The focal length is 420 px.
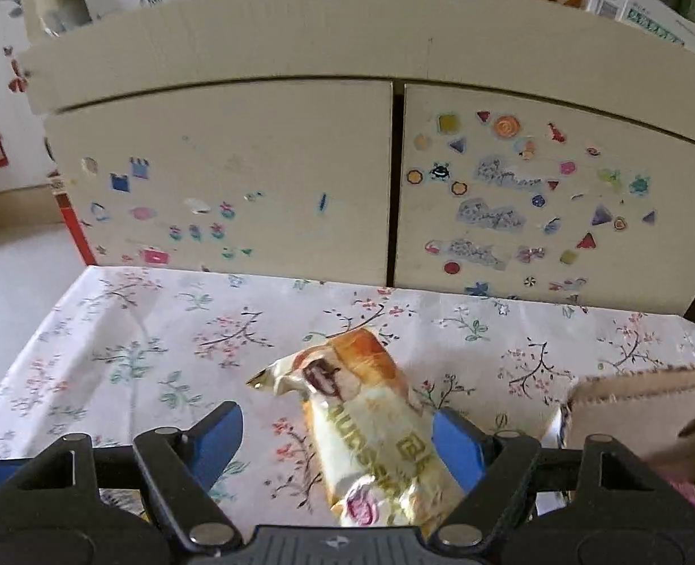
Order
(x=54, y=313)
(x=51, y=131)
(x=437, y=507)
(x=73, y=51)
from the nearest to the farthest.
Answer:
(x=437, y=507) → (x=73, y=51) → (x=51, y=131) → (x=54, y=313)

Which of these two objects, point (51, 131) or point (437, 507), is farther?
point (51, 131)

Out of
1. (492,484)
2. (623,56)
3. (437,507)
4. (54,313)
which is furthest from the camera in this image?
(54,313)

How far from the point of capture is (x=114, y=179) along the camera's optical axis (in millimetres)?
278

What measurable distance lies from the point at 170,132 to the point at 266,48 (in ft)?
0.287

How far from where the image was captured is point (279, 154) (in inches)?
9.91

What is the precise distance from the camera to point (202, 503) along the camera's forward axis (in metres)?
0.062

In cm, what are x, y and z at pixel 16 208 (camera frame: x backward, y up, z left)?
(-93.0, 23.6, 95.7)

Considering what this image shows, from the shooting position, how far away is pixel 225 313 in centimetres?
29.3

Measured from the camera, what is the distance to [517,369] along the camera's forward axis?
24.8cm

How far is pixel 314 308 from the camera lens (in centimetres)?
29.4

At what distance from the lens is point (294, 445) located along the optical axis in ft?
0.690

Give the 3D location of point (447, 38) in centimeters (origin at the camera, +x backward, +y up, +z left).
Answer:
(-19.2, 13.0, -5.3)

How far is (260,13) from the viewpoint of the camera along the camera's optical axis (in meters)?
0.194

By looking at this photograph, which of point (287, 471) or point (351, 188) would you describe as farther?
point (351, 188)

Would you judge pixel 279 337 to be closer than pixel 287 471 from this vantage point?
No

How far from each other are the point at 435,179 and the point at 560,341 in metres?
0.140

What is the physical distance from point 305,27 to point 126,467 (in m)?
0.218

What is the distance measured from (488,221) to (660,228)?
132mm

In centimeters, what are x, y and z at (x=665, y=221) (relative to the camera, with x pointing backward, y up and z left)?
(-23.2, 4.7, -22.3)

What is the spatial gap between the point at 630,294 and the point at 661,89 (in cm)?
16.5

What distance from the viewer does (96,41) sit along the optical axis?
205mm

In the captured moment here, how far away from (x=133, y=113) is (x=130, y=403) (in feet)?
0.625
